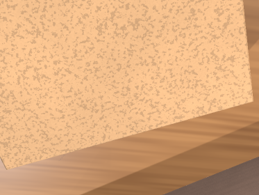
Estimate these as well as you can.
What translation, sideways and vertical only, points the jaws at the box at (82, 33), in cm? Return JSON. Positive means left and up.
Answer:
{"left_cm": 0.1, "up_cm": 0.4}
